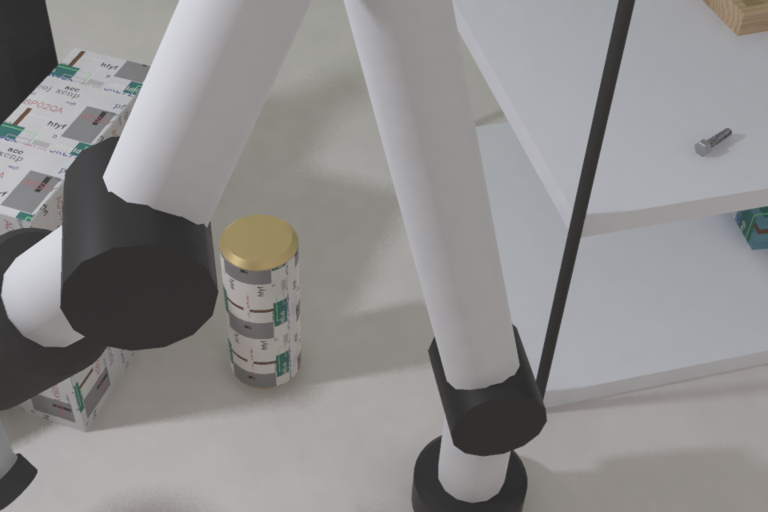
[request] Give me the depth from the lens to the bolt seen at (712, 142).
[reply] Maybe 726 mm.
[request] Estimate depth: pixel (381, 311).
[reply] Roughly 878 mm from the viewpoint.
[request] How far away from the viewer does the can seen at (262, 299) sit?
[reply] I'd estimate 746 mm.
